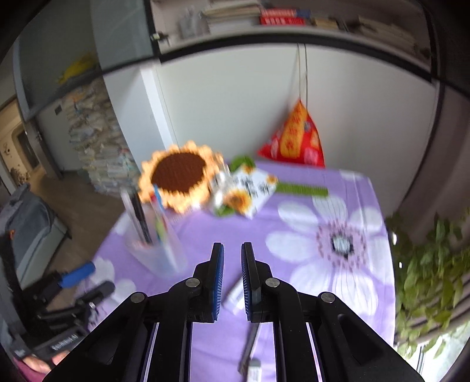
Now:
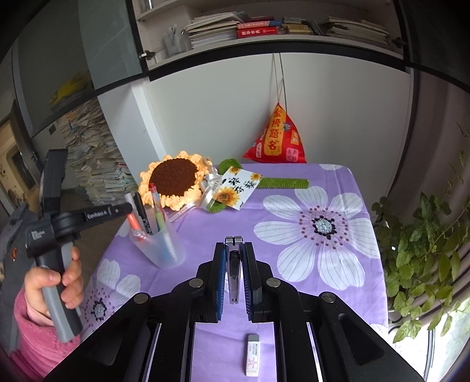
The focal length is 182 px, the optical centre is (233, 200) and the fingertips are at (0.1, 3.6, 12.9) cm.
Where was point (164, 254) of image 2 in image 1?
[164, 264]
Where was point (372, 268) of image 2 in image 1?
[385, 295]
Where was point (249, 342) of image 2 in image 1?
[250, 368]
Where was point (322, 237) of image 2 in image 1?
[339, 257]
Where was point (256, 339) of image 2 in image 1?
[257, 365]
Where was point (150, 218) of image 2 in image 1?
[149, 222]
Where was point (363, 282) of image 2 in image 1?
[375, 310]
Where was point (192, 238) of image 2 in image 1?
[196, 244]
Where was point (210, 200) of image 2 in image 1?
[220, 204]
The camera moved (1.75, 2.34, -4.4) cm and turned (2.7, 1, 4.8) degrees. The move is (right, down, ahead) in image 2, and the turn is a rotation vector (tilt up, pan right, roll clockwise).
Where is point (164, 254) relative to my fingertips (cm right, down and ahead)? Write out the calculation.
Same point in image 1: (164, 264)
Lens distortion: too large to triangulate
Depth by eye: about 27.5 cm
Right of the camera: about -11.3 cm
Down from the camera: about 8.8 cm
Offset = (right, down, depth) - fingertips = (-11.3, 8.8, 27.5) - (0.1, 3.6, 12.9) = (-11.4, 5.2, 14.6) cm
Would the fingertips close on that exact spot? no
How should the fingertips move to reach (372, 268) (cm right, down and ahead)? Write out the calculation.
Same point in image 1: (385, 295)
Lens distortion: too large to triangulate
Depth by eye: about 22.3 cm
Right of the camera: about 23.4 cm
Down from the camera: about 11.3 cm
Offset = (right, down, depth) - fingertips = (23.4, 11.3, 22.3) - (0.1, 3.6, 12.9) = (23.3, 7.7, 9.4) cm
Would the fingertips close on that exact spot? no
